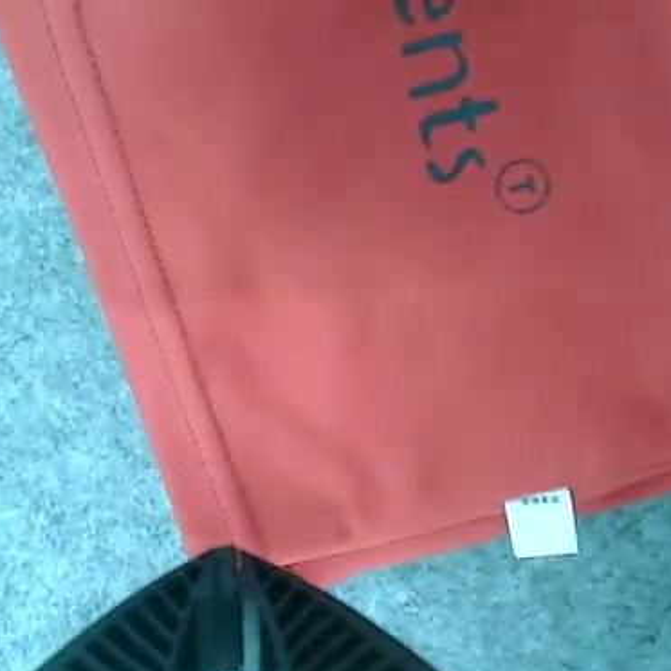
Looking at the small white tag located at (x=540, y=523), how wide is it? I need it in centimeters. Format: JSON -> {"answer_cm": 1.5}
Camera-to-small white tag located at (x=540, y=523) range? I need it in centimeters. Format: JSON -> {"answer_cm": 19.4}
